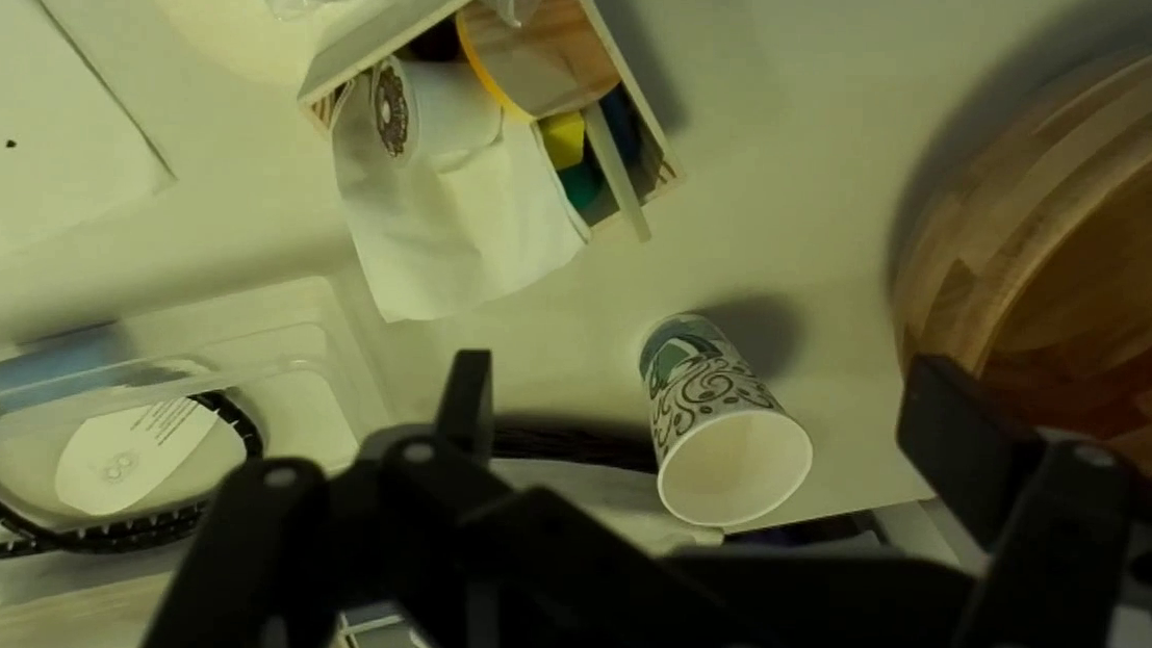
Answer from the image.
the cup at 727,444 width (real) ... 3.0 inches
depth reading for the cup at 727,444 ... 17.7 inches
the cup at 727,444 major axis length ... 4.8 inches
